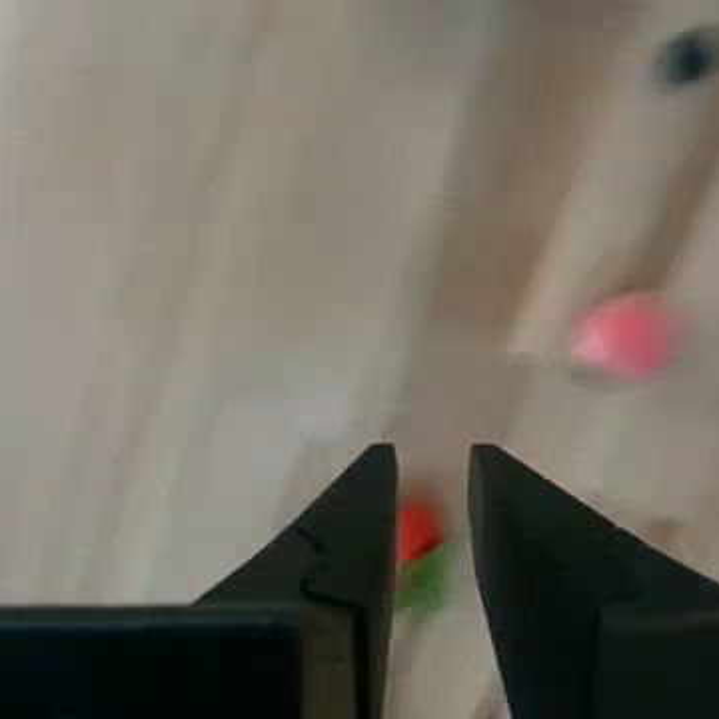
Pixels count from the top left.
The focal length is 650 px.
How wide do my fingers need to spread to hold the pink ball? -> approximately 3.5 cm
Compute the depth of the pink ball in camera coordinates. -> approximately 21.6 cm
